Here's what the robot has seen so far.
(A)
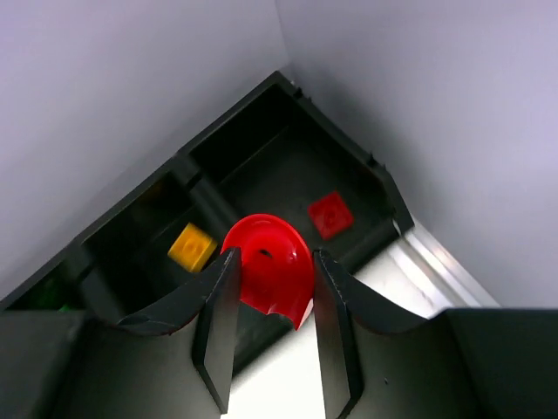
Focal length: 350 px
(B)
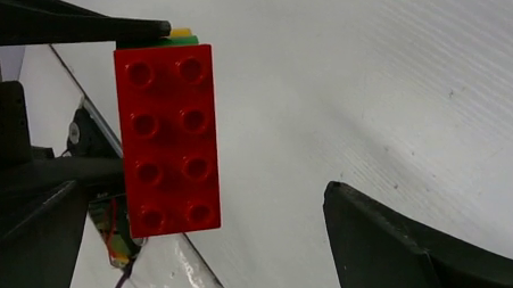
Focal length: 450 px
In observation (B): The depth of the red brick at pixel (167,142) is 148 millimeters.
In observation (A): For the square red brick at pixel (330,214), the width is 36 millimeters.
